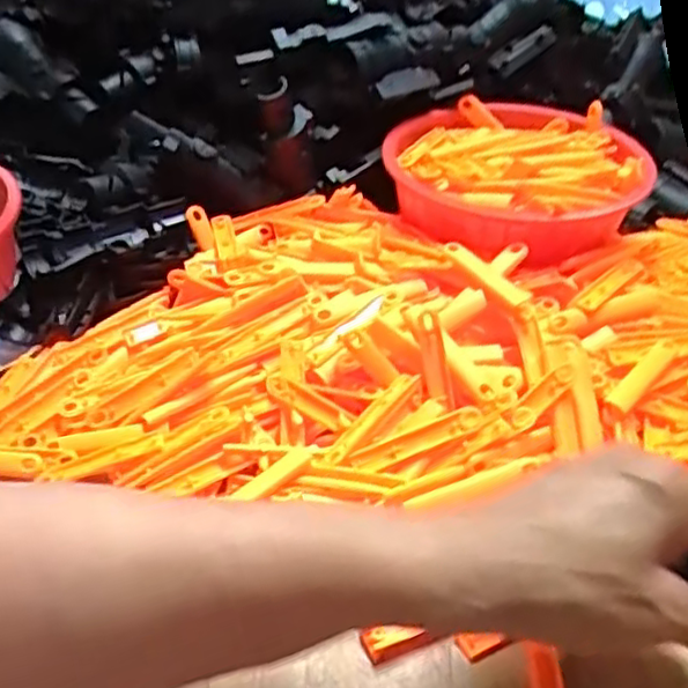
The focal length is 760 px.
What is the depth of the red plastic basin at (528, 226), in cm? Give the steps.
Opposite edges: (384, 139), (646, 197)
Real size ≈ 19.6 cm
Size in pixels = √((646 − 384)² + (197 − 139)²) = 268 px
Distance from the camera = focal length × real size / size in pixels = 760 × 19.6 / 268 = 55.6 cm
